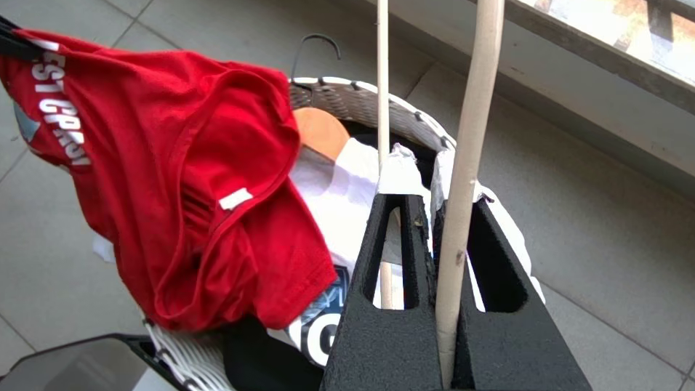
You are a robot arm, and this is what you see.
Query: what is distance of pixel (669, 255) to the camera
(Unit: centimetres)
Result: 67.9 centimetres.
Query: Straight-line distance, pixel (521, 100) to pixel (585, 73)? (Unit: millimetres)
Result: 190 millimetres.
